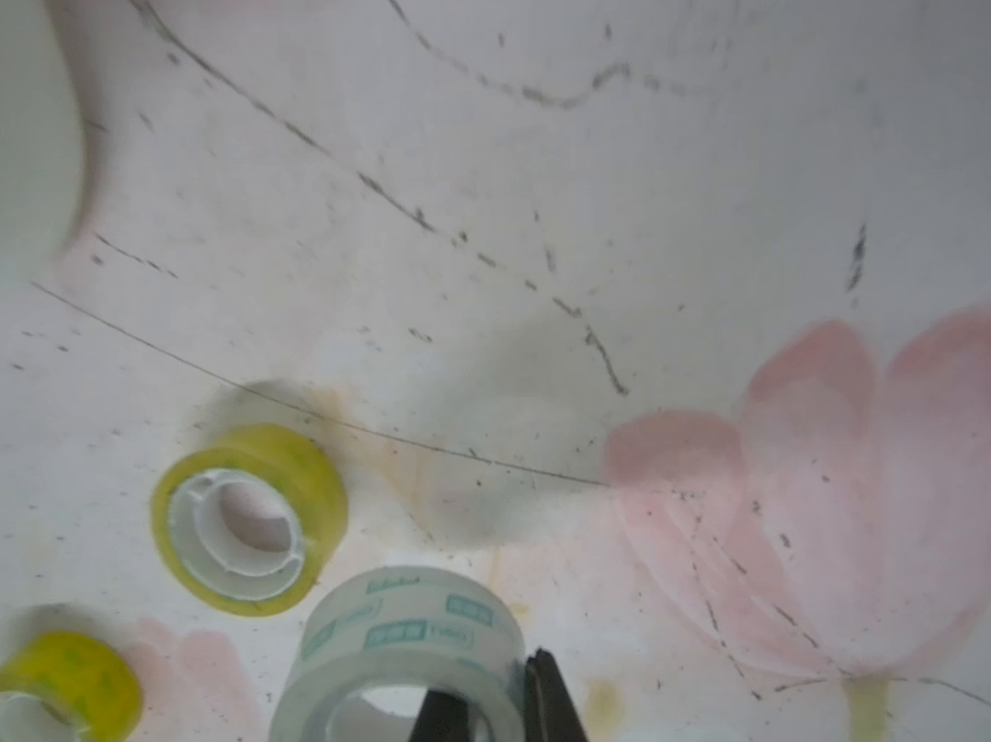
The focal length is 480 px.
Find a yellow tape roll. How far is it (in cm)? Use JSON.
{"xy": [265, 466], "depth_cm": 11.7}
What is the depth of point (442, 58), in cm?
10.5
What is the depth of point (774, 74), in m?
0.101
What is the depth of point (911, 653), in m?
0.136
